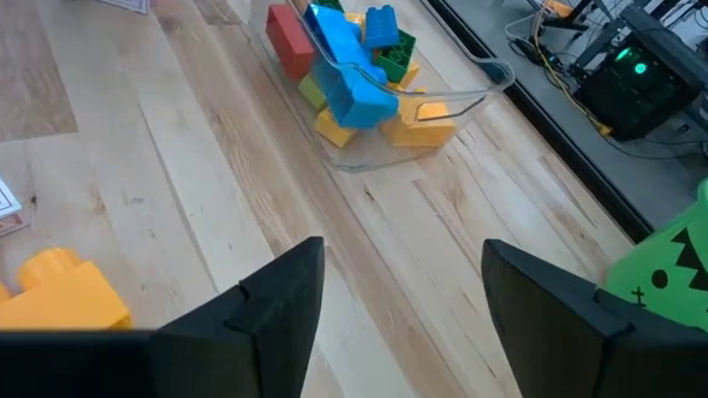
The yellow brick @ [339, 135], left or right of the fingertips, and how much?
[A] 3.6 cm to the right [B] 3.6 cm to the left
=> B
How far do I shift left or right to line up with the yellow plastic toy @ [70, 300]?
[A] 15.7 cm to the right [B] 15.7 cm to the left
=> B
How much reach is still needed along the approach axis to get level with the yellow plastic toy @ [70, 300]?
[A] 13.1 cm [B] 6.4 cm [C] 55.2 cm [D] 26.9 cm
=> B
How far forward, along the gripper's axis, is the yellow brick @ [339, 135] from the tips of the jaws?
[A] 54.3 cm [B] 25.3 cm
=> B
